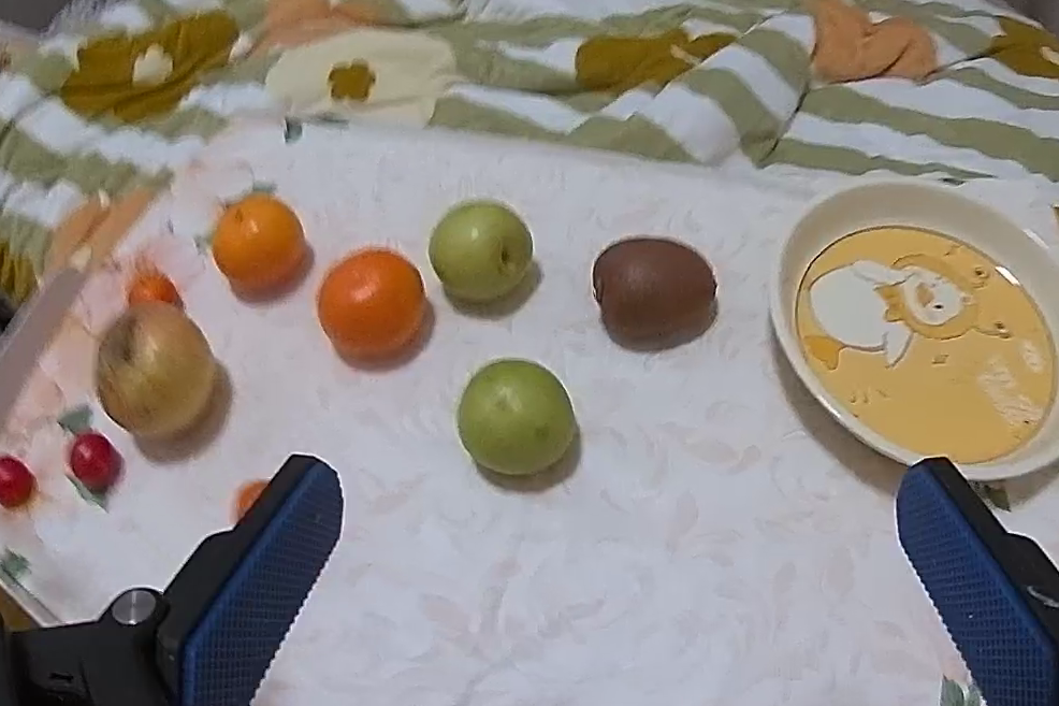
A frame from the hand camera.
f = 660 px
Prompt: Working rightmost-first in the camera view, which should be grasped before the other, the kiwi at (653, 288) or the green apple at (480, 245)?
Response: the kiwi

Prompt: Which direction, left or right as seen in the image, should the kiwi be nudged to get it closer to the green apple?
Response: left

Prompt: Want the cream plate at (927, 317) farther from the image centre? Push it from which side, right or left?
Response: left

